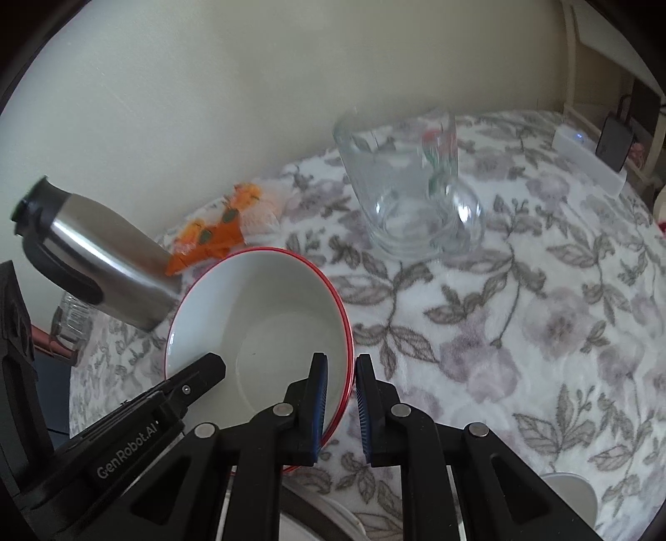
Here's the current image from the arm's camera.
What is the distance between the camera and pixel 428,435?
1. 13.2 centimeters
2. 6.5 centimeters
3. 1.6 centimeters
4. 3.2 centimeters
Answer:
2
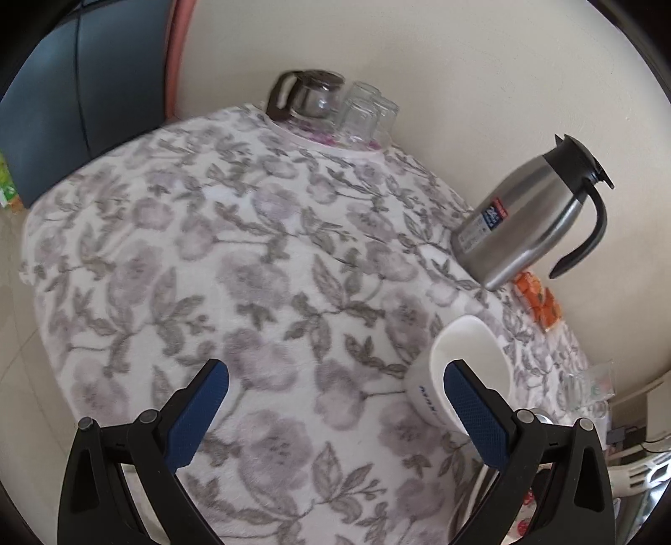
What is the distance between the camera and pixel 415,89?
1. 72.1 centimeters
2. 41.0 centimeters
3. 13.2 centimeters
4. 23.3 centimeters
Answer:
2
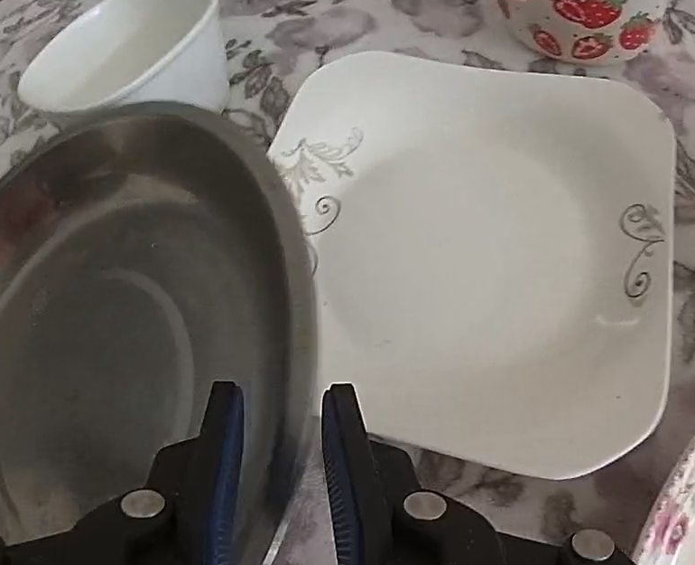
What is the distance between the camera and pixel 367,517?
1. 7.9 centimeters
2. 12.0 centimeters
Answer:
1
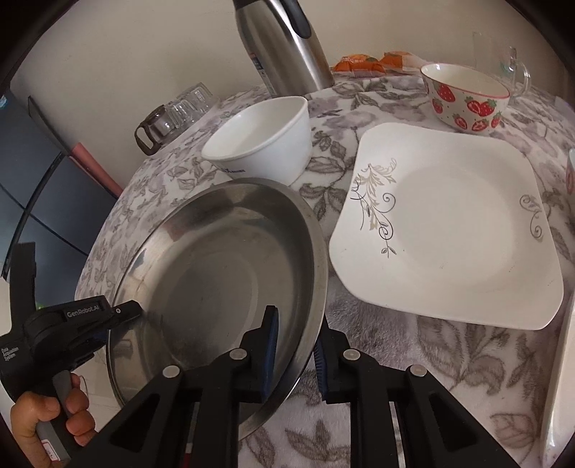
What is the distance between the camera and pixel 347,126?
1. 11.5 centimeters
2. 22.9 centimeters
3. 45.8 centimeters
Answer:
2
